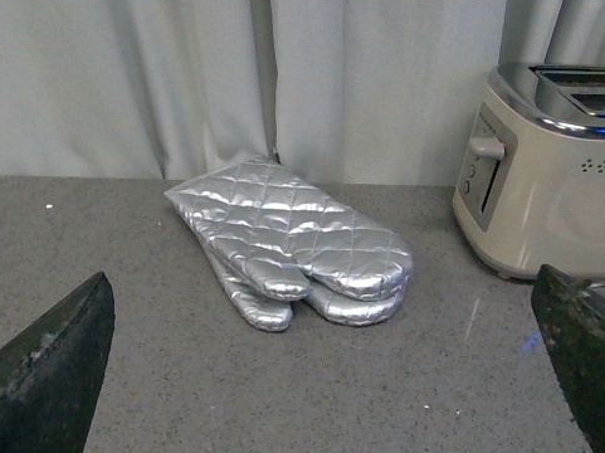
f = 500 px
Straight-line distance, gripper fingertips to the toaster, in cm? Roughly is fine. Format: JSON
Answer:
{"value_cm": 43}
